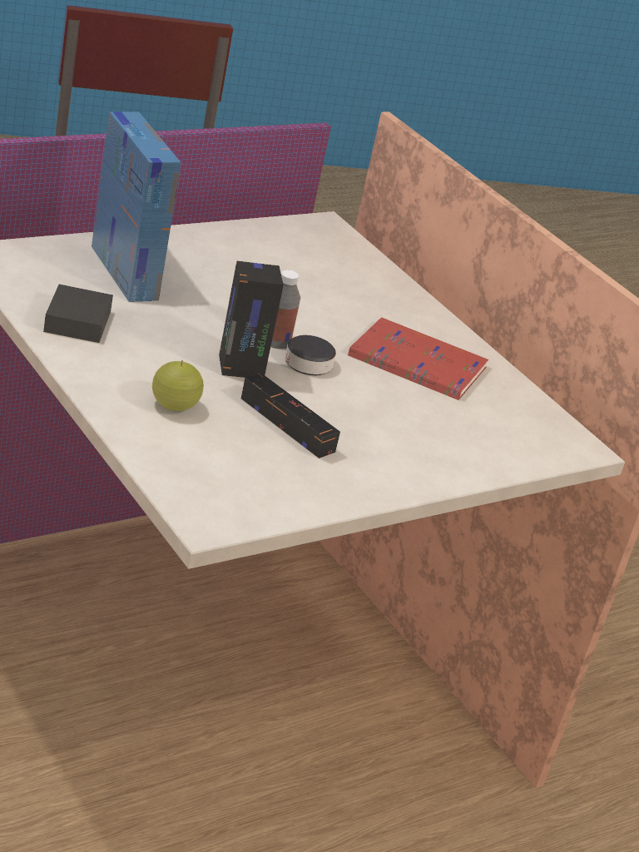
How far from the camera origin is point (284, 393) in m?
2.566

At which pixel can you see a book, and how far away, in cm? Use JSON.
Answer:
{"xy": [418, 358], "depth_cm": 280.5}

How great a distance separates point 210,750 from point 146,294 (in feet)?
2.940

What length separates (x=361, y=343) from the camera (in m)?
2.810

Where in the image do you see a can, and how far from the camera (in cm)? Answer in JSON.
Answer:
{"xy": [310, 354], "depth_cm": 270.2}

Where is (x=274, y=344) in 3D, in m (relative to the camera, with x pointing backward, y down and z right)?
(-2.764, -0.143, -0.078)

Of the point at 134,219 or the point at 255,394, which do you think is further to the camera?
the point at 134,219

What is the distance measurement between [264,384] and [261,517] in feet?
1.025

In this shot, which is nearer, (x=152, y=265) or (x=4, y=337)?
(x=152, y=265)

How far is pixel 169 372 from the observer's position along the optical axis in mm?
2495

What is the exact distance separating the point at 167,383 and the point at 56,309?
0.297 m

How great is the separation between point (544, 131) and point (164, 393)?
3.502m

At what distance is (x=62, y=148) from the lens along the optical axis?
9.755 ft

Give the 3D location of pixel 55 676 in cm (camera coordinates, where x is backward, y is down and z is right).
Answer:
(-312.8, 49.7, -52.3)

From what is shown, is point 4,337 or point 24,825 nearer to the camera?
point 24,825

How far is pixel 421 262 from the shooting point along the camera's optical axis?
125.84 inches

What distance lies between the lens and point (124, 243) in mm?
2799

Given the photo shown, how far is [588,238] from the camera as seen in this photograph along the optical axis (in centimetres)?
547.8

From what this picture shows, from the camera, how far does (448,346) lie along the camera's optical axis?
2863 millimetres
